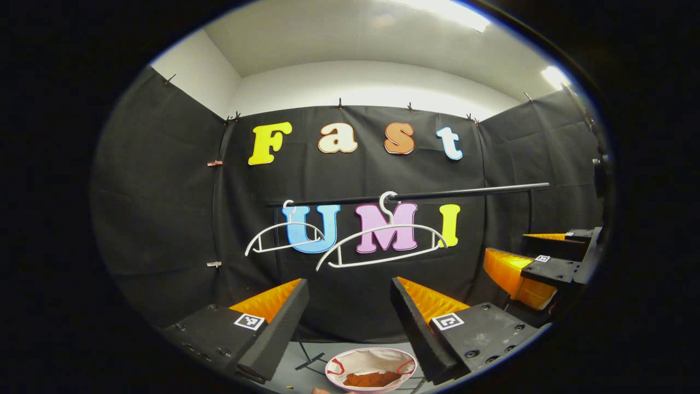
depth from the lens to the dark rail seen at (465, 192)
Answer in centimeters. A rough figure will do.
~34 cm
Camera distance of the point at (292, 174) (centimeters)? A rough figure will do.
~99 cm
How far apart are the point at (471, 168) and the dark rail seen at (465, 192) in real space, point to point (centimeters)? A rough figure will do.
~97 cm
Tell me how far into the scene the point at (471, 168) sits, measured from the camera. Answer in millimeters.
~1035 mm
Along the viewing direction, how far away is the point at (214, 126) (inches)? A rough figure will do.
~34 in
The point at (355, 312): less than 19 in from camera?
No
